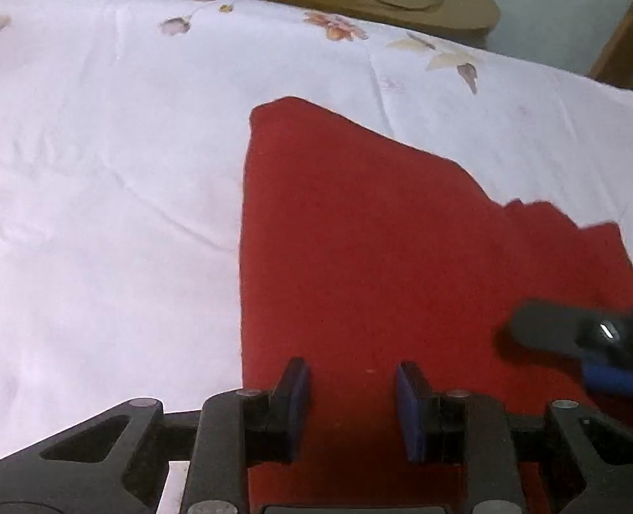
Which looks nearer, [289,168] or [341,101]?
[289,168]

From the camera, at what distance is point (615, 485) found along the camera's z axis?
5.9 cm

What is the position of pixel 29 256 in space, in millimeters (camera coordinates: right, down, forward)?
(-150, 0, 224)

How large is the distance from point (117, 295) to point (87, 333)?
2.6 cm

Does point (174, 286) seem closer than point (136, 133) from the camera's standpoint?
Yes

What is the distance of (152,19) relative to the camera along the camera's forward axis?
0.406 metres

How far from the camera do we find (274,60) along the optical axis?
40.5 cm

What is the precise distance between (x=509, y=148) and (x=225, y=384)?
13.16 inches

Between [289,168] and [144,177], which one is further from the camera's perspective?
[144,177]

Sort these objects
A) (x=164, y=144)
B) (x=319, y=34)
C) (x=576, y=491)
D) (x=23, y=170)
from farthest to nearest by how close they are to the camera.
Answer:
(x=319, y=34)
(x=164, y=144)
(x=23, y=170)
(x=576, y=491)

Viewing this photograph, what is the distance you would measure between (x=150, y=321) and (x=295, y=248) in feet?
0.263

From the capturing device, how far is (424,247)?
0.688 feet

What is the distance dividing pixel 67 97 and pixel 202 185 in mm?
137

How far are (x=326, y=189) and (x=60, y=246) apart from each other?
0.142 m

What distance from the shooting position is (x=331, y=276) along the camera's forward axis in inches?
7.64

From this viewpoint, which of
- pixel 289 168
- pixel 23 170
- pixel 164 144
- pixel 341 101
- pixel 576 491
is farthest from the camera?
pixel 341 101

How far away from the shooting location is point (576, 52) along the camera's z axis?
1.252m

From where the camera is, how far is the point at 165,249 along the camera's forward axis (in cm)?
25.0

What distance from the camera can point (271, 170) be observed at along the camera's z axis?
0.752 ft

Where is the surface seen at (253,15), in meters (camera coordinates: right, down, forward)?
(-0.068, -0.245, 0.452)

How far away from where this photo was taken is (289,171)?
0.228m

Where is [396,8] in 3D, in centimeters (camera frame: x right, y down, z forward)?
(13.9, -45.6, 80.7)

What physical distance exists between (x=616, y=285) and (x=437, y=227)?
0.491 feet
